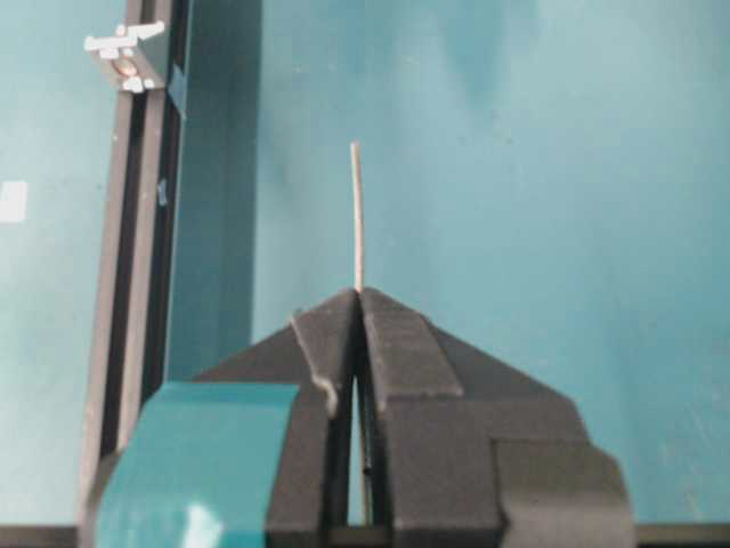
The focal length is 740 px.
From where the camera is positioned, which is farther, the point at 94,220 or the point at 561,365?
the point at 94,220

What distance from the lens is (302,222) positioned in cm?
30.5

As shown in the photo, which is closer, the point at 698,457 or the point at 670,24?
the point at 698,457

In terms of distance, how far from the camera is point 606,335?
0.917ft

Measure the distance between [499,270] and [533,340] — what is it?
0.03 m

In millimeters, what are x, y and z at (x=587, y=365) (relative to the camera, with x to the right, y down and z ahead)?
(85, 30, 277)

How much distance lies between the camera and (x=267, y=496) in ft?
0.21

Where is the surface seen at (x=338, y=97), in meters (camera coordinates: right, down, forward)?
(-0.010, -0.081, 0.322)

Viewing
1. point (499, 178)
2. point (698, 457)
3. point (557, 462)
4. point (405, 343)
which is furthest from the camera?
point (499, 178)

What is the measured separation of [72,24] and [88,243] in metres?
0.11

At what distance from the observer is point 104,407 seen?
251 millimetres

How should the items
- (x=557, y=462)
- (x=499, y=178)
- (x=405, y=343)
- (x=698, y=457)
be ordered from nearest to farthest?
(x=557, y=462) < (x=405, y=343) < (x=698, y=457) < (x=499, y=178)

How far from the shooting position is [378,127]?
0.32 metres

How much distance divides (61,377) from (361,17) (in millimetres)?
201

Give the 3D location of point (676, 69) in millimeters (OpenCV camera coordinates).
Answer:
(133, -91, 311)

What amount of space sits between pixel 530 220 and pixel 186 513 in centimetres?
25.1

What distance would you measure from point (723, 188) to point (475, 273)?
4.11 inches

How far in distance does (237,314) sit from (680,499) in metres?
0.18

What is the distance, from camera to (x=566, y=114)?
309mm

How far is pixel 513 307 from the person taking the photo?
0.29m

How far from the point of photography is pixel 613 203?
0.970 feet

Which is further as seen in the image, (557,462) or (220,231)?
(220,231)

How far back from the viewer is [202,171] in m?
0.32
